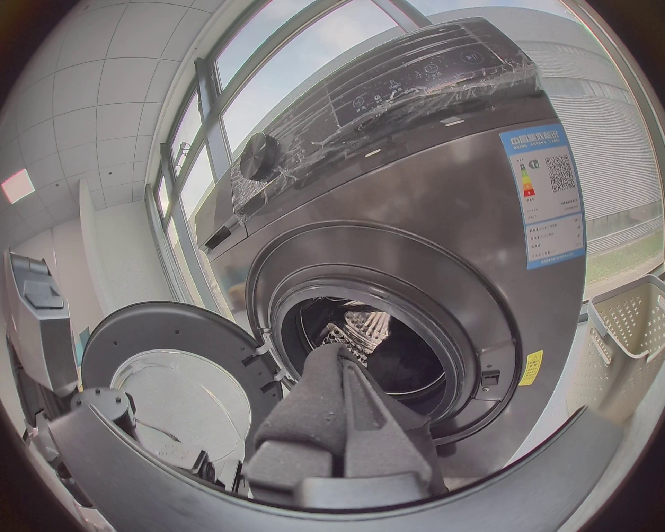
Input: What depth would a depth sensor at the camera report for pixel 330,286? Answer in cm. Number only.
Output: 21.0
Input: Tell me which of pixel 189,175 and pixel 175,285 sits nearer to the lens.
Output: pixel 189,175
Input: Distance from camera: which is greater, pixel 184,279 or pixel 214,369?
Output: pixel 184,279
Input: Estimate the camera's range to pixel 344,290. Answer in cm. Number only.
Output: 20.3
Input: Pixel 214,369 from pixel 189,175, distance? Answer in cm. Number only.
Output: 232.0
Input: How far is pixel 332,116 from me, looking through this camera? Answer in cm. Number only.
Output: 13.5
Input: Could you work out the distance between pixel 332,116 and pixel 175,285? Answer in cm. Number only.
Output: 375.2
